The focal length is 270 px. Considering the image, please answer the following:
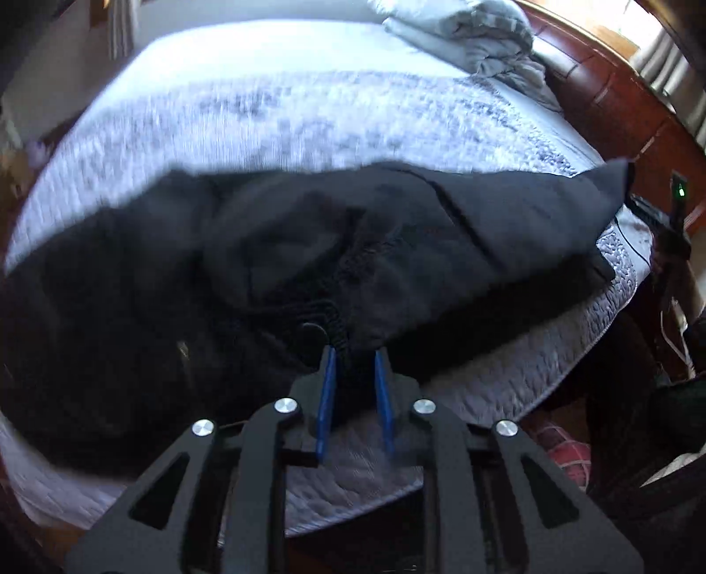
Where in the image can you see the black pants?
[441,230]

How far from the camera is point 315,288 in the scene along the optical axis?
0.151 metres

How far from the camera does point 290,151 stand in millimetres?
298

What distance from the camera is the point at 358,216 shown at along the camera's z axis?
0.165m

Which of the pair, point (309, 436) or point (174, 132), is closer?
point (309, 436)

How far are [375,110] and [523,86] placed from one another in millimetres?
999

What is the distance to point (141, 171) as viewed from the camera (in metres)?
0.245

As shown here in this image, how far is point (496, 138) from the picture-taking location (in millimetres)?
456

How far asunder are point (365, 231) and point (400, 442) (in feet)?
0.411

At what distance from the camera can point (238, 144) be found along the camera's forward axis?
11.50 inches

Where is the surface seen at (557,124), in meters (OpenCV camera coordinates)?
(0.836, -0.691, 0.725)

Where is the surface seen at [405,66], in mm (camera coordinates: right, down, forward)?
(155, -696, 619)

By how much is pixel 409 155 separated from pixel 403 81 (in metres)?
0.397

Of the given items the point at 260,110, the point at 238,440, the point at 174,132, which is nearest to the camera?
the point at 238,440

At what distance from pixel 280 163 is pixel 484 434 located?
31.7cm

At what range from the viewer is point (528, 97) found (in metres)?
0.785

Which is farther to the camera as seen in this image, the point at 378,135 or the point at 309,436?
the point at 378,135

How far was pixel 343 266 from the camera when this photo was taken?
15.6cm
